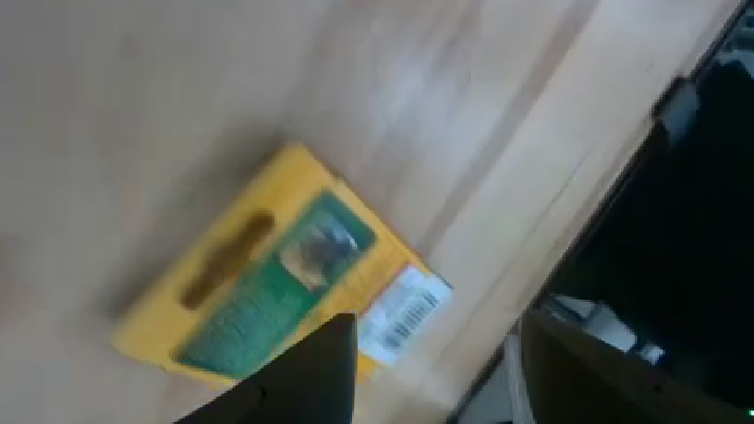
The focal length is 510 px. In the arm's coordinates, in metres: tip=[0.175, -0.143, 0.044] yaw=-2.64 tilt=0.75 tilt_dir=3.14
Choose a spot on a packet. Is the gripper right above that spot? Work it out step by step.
Packet: at (279, 287)
Where the gripper would land: (310, 217)
Error right in the image ≈ -0.013 m
Error up in the image ≈ -0.019 m
Image right, in the arm's axes = (cos(yaw), sin(yaw)) = (cos(-2.64), sin(-2.64)) = (-0.877, -0.481)
Image up, in the arm's axes = (-sin(yaw), cos(yaw)) = (0.481, -0.877)
Move = error right × image right + error up × image up = -0.013 × (-0.877, -0.481) + (-0.019) × (0.481, -0.877) = (0.002, 0.023) m
Goal = tip + move = (0.175, -0.143) + (0.002, 0.023) = (0.177, -0.120) m
Length of the move = √(0.002² + 0.023²) = 0.023 m
Lined up (within 0.02 m)? 0.023 ≥ 0.02, so no
